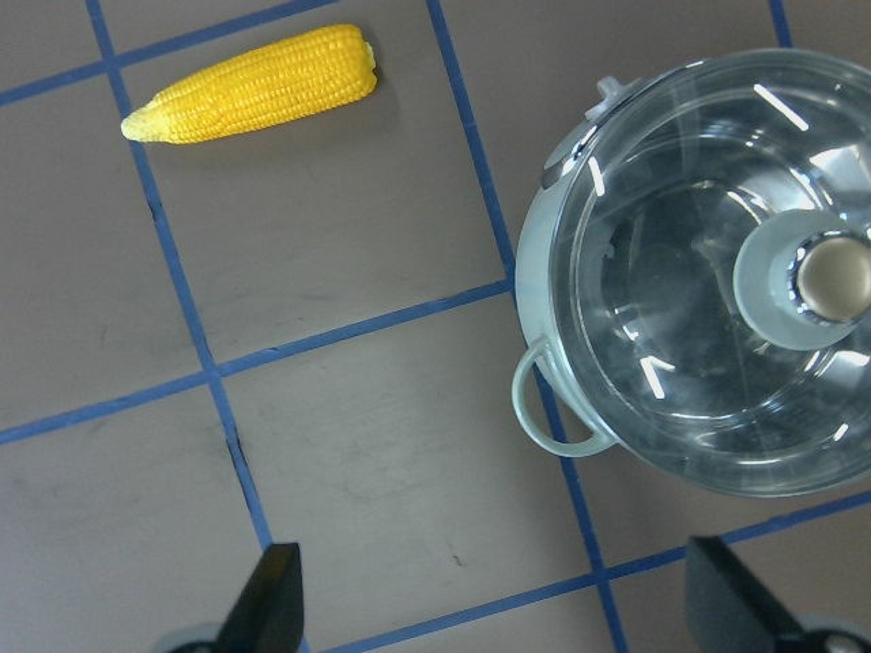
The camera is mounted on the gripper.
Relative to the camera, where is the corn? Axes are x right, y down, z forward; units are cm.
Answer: (-8.3, -16.9, 41.9)
